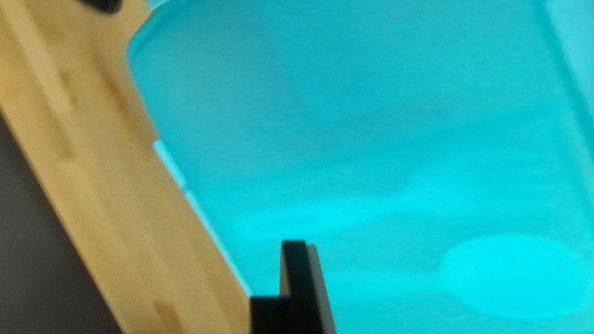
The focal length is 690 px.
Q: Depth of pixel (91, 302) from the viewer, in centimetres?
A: 75.6 centimetres
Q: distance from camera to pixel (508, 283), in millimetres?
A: 254 millimetres
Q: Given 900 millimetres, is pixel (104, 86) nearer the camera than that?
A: yes
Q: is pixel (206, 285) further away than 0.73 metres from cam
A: no
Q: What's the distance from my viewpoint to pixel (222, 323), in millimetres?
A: 522 millimetres
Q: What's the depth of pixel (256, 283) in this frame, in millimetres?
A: 336 millimetres
